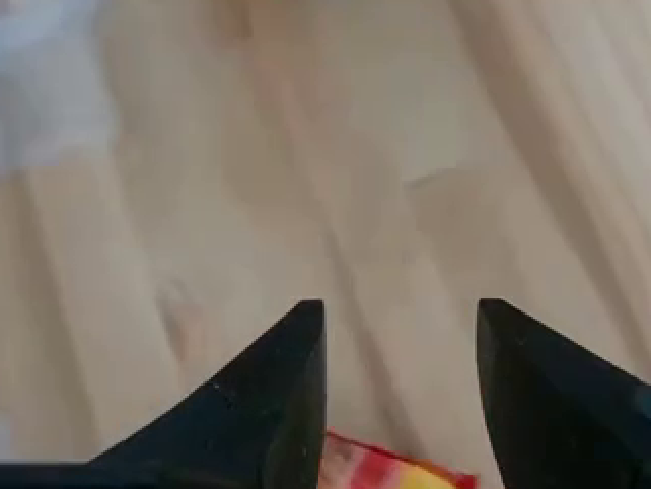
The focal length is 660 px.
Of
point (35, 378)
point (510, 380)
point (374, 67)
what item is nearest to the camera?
point (510, 380)

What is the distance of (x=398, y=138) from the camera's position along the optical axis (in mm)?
356

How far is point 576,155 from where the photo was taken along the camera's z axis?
0.365 m

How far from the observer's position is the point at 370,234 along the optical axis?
34.4 centimetres

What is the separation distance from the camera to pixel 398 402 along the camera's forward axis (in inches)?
12.98

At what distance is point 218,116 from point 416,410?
0.596 feet

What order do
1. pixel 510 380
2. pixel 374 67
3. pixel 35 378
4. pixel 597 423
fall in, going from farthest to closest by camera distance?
pixel 374 67 > pixel 35 378 > pixel 510 380 > pixel 597 423

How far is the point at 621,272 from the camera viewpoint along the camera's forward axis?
1.163ft

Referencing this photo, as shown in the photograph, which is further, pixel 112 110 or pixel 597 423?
pixel 112 110

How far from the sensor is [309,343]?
0.288ft

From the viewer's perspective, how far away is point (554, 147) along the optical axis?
1.197ft

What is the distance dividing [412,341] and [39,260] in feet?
0.616

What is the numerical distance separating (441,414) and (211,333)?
120mm

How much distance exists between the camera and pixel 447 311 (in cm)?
34.1

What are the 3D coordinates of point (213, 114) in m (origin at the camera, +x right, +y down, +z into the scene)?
(-0.059, -0.069, 0.348)

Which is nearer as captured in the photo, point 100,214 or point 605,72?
point 100,214

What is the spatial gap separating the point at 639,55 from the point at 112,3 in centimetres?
30.5

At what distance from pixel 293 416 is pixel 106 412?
26.8 centimetres

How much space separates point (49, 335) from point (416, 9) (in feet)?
0.857

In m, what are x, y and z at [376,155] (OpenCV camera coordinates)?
(0.028, -0.048, 0.353)

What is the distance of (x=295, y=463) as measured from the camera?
0.077m

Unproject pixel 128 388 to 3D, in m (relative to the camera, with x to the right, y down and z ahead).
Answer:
(-0.092, 0.068, 0.319)

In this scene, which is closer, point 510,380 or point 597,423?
point 597,423
